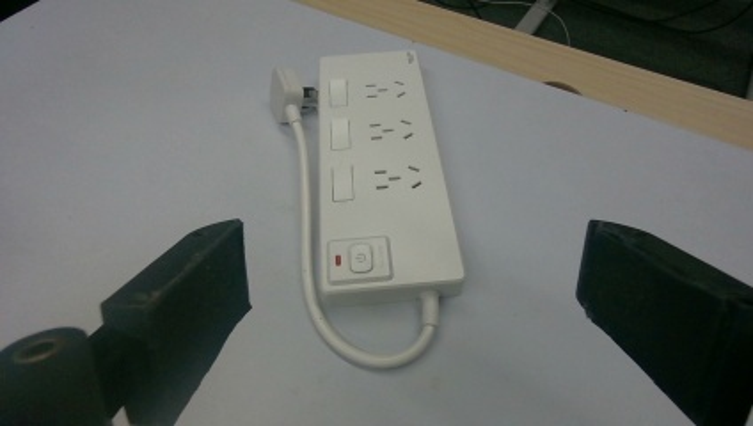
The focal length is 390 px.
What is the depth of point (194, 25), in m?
0.403
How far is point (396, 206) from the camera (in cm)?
25.2
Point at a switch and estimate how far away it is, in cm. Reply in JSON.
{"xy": [338, 84], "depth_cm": 31.2}
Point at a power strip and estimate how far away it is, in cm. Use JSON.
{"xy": [391, 260], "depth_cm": 23.2}
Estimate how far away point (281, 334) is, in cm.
23.5
